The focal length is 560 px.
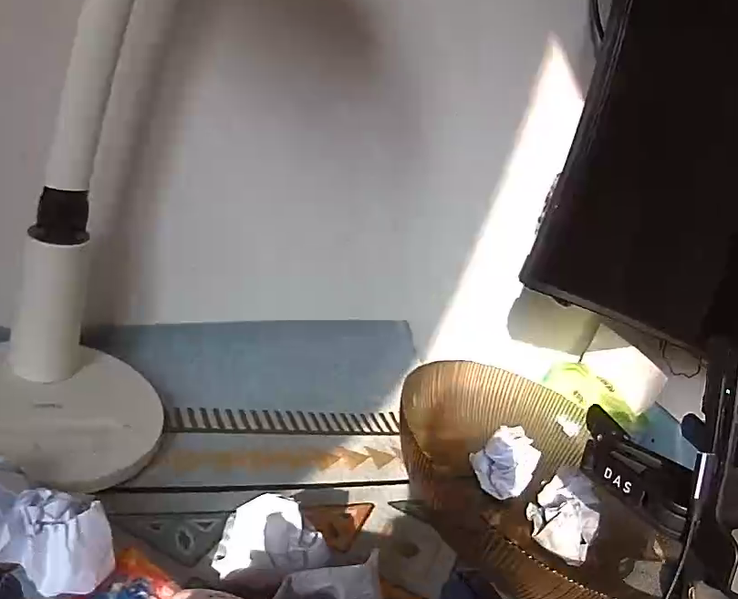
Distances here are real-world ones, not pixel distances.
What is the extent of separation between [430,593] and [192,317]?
11.32 inches

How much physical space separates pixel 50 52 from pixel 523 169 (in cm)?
44.1

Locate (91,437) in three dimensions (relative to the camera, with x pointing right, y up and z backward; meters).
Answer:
(-0.164, -0.079, -0.297)

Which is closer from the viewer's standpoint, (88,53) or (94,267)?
(88,53)

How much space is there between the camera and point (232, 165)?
1.364ft

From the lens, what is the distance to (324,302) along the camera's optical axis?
1.680 feet

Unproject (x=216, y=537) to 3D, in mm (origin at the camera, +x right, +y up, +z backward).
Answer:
(-83, -133, -286)

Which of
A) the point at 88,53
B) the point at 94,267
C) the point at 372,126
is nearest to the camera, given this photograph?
the point at 88,53

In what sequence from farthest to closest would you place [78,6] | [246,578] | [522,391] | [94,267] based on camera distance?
[522,391], [94,267], [78,6], [246,578]

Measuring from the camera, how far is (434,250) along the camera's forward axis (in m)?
0.55

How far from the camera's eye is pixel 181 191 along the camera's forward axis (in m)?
0.40

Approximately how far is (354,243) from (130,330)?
0.21 metres

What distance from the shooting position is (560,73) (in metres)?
0.53

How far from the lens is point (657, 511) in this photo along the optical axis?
26.0 centimetres

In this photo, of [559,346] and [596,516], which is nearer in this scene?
[596,516]

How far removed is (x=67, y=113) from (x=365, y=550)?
0.32 metres

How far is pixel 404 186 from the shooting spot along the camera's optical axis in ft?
1.64

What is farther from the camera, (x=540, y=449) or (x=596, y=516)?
(x=540, y=449)

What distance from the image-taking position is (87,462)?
27.7 cm

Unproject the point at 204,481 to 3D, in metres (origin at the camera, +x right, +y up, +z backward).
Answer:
(-0.101, -0.113, -0.325)

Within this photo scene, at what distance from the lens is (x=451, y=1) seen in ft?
1.45

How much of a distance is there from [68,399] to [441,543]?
27.2 centimetres

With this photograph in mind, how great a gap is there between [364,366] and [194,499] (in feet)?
0.79
